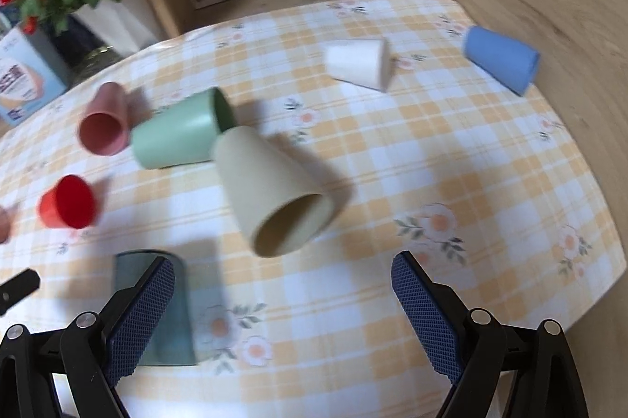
To tow the green cup at (x=180, y=135) further from the centre of the photo, which side of it should the rope be tied to, right or left?
A. left B. right
-> A
From the camera's view, would pushing the beige cup at (x=278, y=206) on its left side make it slide toward the pink cup at (x=105, y=129)?
A. yes B. no
-> B
Would denying that the white cup at (x=361, y=61) is to the left of the pink cup at (x=105, y=129) be a mistake?
A. no B. yes
-> A
If the green cup at (x=180, y=135) were spun around to face directly away from the beige cup at (x=278, y=206), which side of the picture would it be facing, left or right?
A. left B. right
-> A
